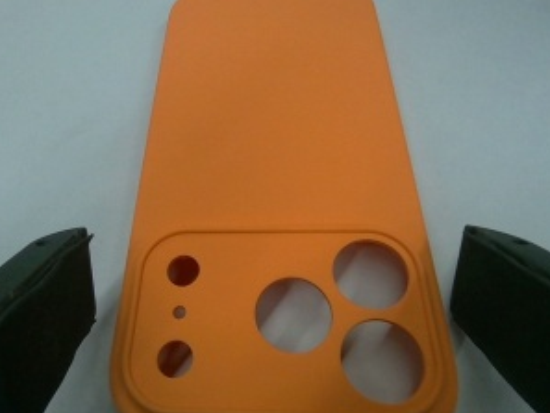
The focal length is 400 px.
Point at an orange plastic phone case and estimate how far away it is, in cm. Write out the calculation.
Pixel: (278, 184)
Endpoints: (136, 219), (423, 219)
Apparent size = 423 - 136 = 287 px
True size ≈ 7.5 cm
Depth = focal length · true size / apparent size = 400 · 7.5 / 287 = 10.5 cm
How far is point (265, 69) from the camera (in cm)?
13.2
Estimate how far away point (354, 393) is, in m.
0.083
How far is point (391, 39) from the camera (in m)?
0.150
